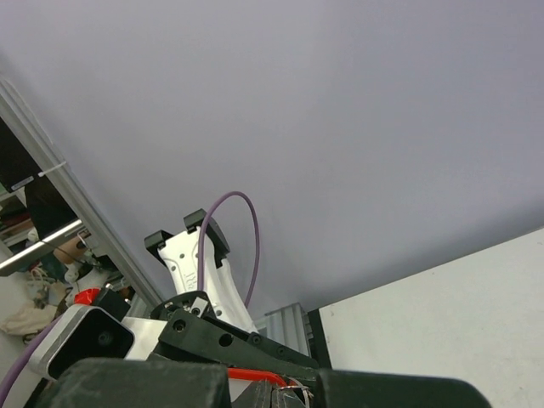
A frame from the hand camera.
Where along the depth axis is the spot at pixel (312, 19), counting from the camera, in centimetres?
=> 50.6 cm
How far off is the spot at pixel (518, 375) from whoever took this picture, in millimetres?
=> 475 mm
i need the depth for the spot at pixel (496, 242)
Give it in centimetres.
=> 73.1 cm
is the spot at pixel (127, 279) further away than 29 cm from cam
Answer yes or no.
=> yes
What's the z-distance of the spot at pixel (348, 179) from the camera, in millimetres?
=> 640 mm
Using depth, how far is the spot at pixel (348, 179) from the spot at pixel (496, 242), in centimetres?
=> 38.5 cm
